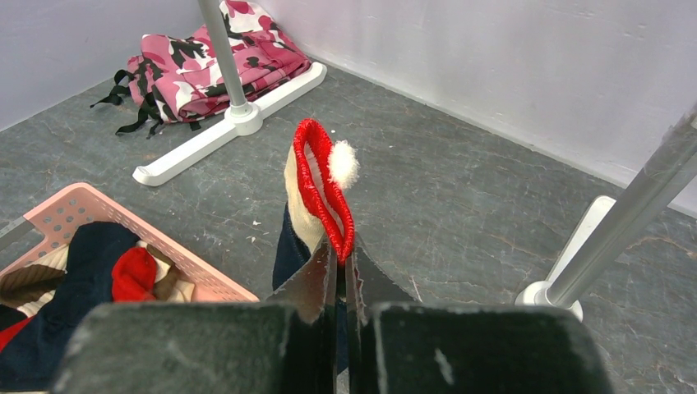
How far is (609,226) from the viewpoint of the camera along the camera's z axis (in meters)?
0.256

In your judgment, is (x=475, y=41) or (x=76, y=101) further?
(x=76, y=101)

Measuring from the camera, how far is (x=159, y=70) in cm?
62.7

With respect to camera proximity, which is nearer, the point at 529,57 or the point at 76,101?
the point at 529,57

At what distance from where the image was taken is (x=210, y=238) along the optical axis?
0.454 metres

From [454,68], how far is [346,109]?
18.8 centimetres

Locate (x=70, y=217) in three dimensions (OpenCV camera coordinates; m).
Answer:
(-0.322, 0.022, 0.410)

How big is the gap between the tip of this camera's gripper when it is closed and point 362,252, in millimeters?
34

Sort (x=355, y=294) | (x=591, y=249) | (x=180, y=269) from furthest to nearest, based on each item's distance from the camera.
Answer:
(x=180, y=269) > (x=591, y=249) > (x=355, y=294)

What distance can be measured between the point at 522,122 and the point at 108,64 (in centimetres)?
83.5

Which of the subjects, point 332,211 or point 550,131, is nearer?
point 332,211

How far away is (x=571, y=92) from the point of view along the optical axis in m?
0.483

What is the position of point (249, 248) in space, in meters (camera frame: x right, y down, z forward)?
(-0.121, 0.063, 0.443)

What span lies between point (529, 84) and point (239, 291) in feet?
1.575

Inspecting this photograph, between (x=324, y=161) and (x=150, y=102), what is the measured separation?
60.2cm

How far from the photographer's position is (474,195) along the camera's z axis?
484 mm

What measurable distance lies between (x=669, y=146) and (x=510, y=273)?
0.240 meters

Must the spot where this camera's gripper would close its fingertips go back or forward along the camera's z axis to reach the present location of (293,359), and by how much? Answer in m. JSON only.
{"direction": "back", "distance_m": 0.111}

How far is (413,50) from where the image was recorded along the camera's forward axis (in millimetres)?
600

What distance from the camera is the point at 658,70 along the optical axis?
40.9 cm

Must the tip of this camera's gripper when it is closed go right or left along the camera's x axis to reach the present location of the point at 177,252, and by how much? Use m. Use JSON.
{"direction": "left", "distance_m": 0.166}

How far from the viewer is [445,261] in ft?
1.388

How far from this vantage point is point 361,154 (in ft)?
1.775

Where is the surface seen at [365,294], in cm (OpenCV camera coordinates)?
(0.4, 2.2, 8.2)

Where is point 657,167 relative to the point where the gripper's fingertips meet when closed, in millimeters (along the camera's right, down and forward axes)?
(188, -35, 61)

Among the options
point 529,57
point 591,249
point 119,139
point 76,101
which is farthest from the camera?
point 76,101

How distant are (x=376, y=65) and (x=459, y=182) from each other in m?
0.300
